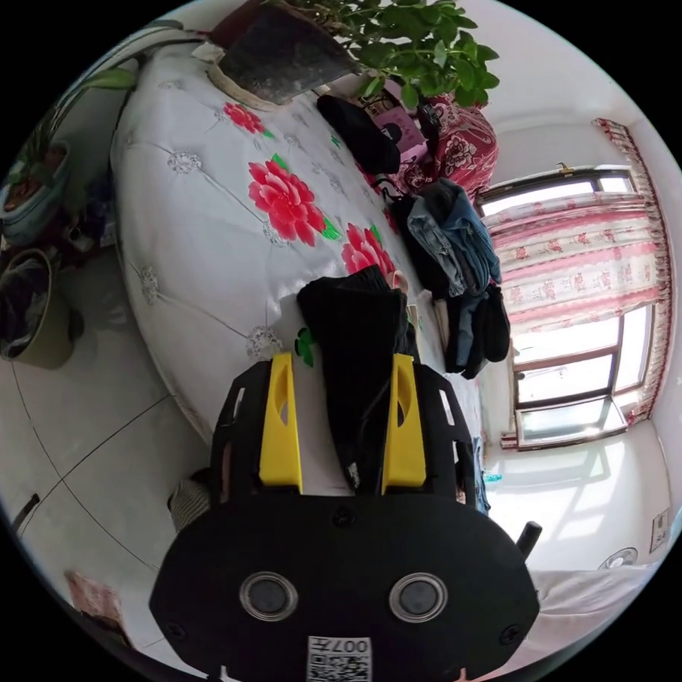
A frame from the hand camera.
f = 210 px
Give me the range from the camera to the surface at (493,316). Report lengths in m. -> The range from the camera to the surface at (493,316) is 0.537 m.
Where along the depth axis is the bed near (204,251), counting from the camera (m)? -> Looking through the camera, the bed near (204,251) is about 0.123 m away.
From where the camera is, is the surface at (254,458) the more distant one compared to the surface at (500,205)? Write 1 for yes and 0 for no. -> 0
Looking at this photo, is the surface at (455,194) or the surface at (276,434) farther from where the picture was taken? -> As for the surface at (455,194) and the surface at (276,434), the farther away is the surface at (455,194).
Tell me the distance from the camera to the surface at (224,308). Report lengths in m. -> Seen from the camera, the surface at (224,308) lies at a depth of 0.130 m.
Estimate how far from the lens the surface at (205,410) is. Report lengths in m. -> The surface at (205,410) sits 0.108 m from the camera.
